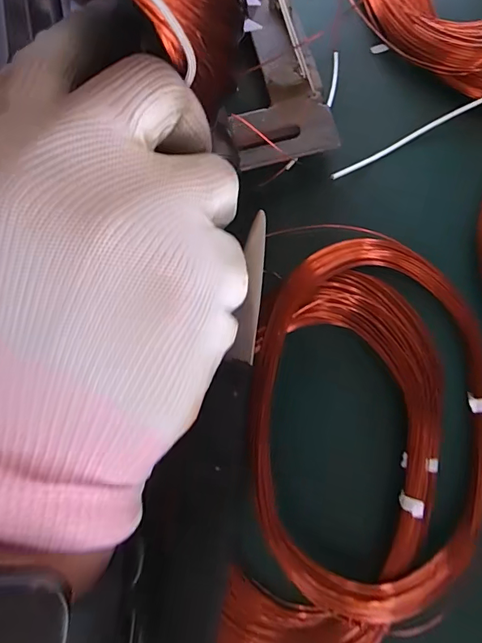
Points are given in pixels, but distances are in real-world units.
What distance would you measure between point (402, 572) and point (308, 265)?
0.139 metres

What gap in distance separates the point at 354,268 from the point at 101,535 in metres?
0.153

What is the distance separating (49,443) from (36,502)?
0.012m

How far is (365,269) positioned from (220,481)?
0.119m

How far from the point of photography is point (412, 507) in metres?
0.196

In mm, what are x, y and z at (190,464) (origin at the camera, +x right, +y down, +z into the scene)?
(-20, 57, 201)

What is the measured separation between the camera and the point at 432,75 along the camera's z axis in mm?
218

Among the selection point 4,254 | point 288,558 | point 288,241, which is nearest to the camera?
point 4,254

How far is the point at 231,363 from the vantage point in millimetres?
207

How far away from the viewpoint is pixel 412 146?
0.721ft

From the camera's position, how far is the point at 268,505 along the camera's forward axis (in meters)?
0.193

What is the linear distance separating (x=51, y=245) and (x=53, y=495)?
0.191ft

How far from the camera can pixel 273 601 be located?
212mm

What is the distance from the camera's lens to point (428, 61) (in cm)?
21.5

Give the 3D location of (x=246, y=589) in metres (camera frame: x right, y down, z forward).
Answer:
(0.005, 0.112, 0.211)

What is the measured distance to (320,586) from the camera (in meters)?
0.194

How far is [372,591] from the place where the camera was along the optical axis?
194 mm

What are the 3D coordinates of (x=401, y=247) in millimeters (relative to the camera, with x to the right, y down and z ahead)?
(83, -39, 207)

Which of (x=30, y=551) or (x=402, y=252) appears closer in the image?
(x=30, y=551)

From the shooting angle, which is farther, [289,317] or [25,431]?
[289,317]

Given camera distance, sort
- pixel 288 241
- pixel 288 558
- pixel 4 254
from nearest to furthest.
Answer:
pixel 4 254 → pixel 288 558 → pixel 288 241

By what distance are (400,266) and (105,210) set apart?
15.4 cm

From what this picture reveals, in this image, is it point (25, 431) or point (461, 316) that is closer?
point (25, 431)
